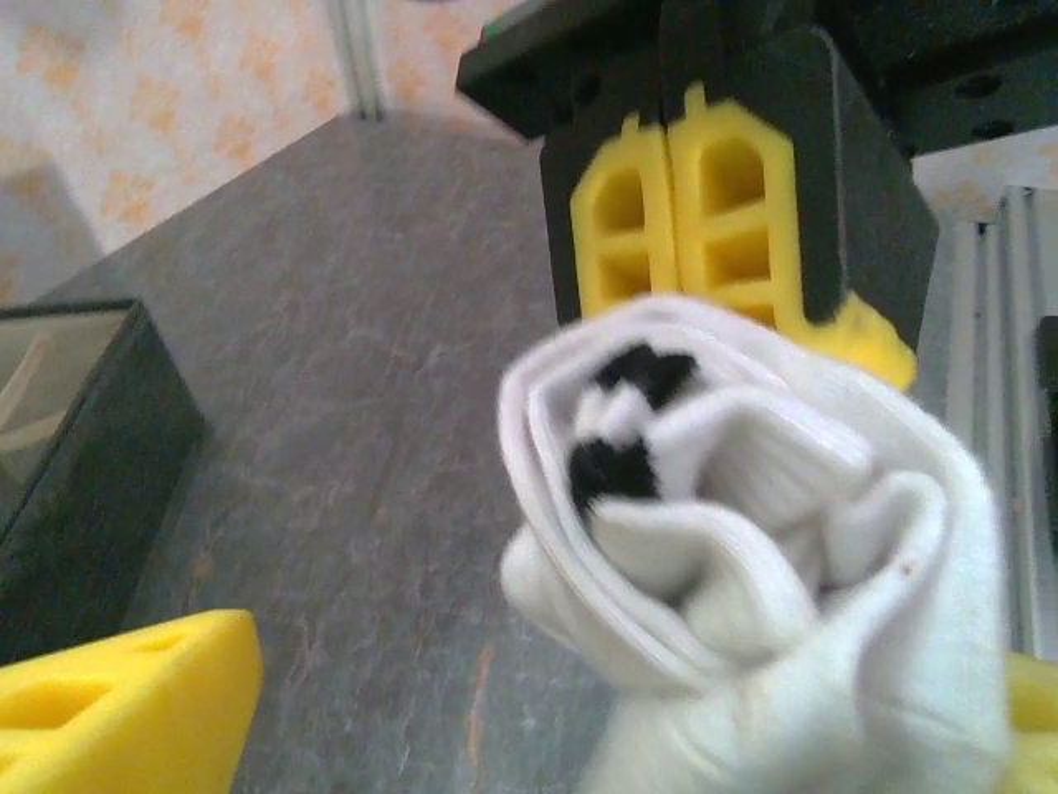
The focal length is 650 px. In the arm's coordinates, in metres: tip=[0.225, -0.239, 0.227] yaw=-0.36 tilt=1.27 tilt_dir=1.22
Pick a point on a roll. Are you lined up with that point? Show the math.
Roll: pixel (743, 530)
Where the gripper would land, going straight down: (529, 639)
Error right in the image ≈ 0.024 m
Error up in the image ≈ -0.006 m (as if seen from straight overhead; perspective puts the point's pixel above the landing spot)
Image right, in the arm's axes = (cos(yaw), sin(yaw)) = (cos(-0.36), sin(-0.36)) = (0.936, -0.352)
Image up, in the arm's axes = (-sin(yaw), cos(yaw)) = (0.352, 0.936)
Move = error right × image right + error up × image up = 0.024 × (0.936, -0.352) + (-0.006) × (0.352, 0.936) = (0.020, -0.014) m
New position = tip + move = (0.225, -0.239) + (0.020, -0.014) = (0.245, -0.253) m
Distance to move = √(0.020² + (-0.014)²) = 0.024 m
Lined up (within 0.02 m)? 0.024 ≥ 0.02, so no
